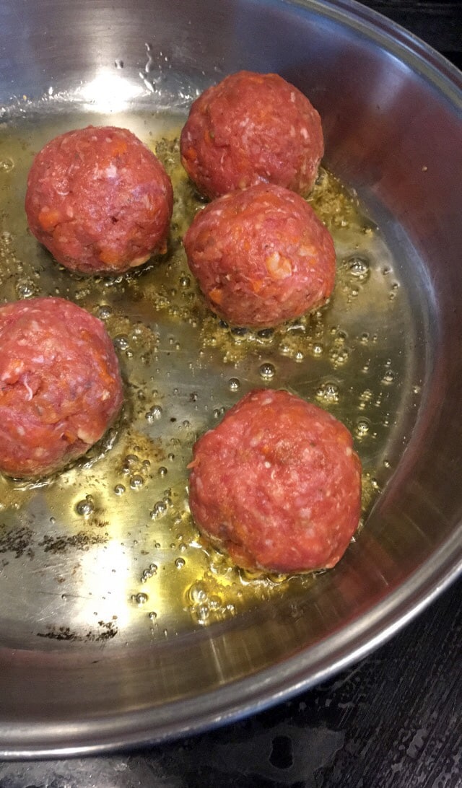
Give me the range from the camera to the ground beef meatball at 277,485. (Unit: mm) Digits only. 248
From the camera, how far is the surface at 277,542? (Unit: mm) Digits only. 249
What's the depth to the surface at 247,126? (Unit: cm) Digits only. 30.0
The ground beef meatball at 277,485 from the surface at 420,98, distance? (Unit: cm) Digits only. 17.0
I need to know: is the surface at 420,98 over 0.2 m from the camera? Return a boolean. true
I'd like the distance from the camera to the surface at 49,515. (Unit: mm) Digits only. 281
